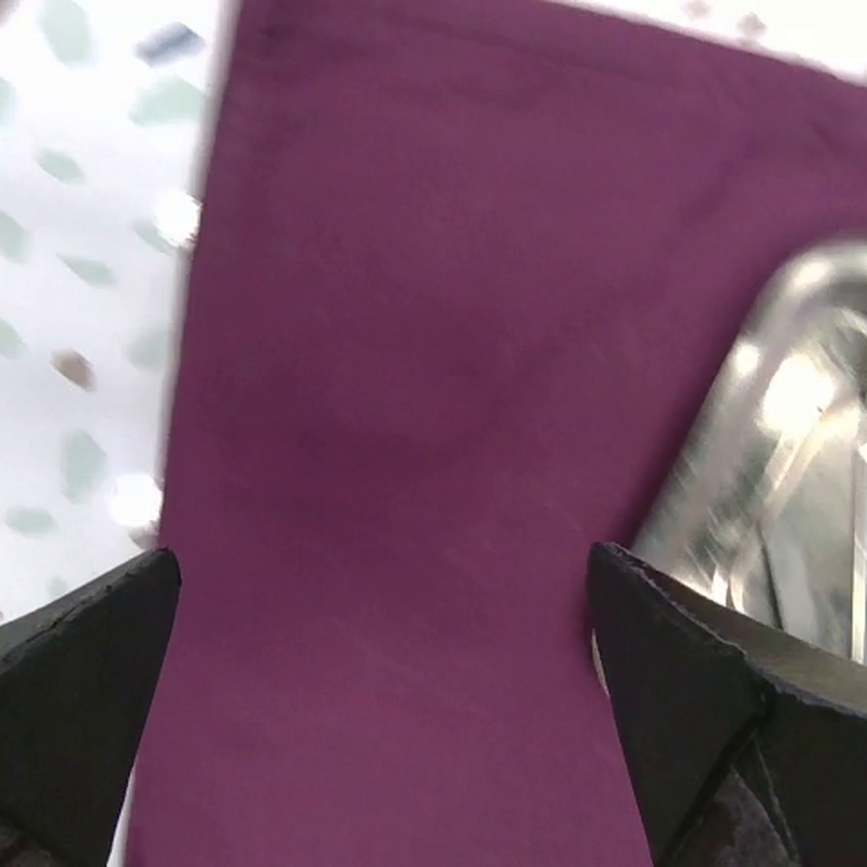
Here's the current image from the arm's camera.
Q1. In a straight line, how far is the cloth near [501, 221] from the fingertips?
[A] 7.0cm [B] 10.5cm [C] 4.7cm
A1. [B] 10.5cm

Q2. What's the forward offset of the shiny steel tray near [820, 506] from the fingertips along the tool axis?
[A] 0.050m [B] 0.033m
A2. [A] 0.050m

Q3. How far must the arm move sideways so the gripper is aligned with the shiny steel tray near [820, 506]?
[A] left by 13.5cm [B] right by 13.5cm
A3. [B] right by 13.5cm

